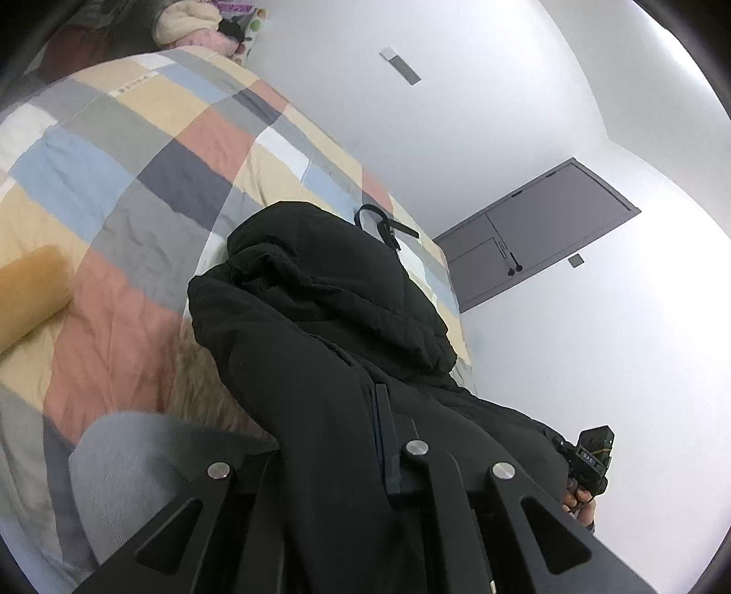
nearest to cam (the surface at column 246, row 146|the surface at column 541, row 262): The surface at column 246, row 146
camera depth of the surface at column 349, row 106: 1.56m
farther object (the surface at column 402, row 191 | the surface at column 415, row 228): The surface at column 402, row 191
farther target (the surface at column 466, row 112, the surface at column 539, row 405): The surface at column 466, row 112
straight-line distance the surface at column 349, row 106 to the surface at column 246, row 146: 1.44m
